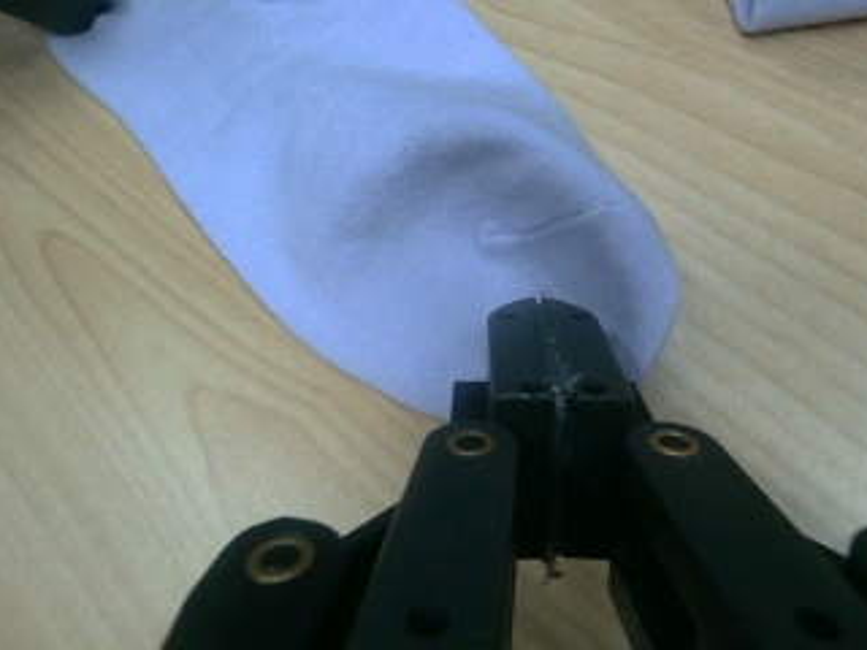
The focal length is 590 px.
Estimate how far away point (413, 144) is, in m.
0.106
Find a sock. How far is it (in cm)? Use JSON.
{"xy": [394, 182], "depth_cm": 11.4}
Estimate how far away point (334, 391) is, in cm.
11.6
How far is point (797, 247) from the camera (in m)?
0.119
